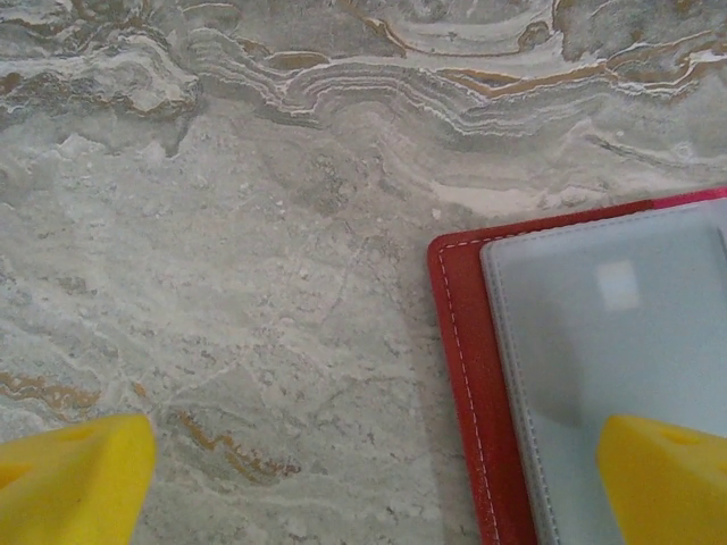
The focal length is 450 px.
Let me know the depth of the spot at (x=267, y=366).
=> Approximately 113 mm
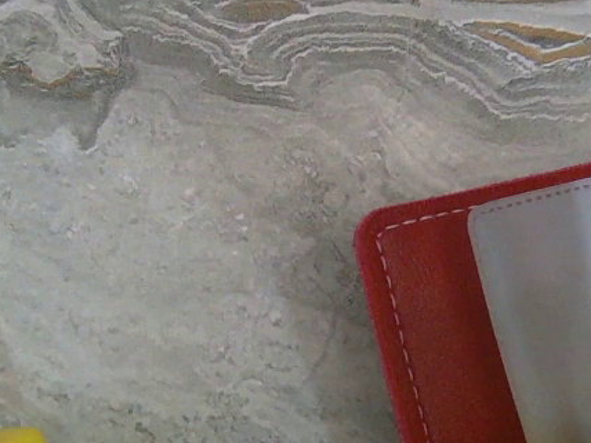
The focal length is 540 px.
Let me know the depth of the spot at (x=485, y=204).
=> Approximately 88 mm
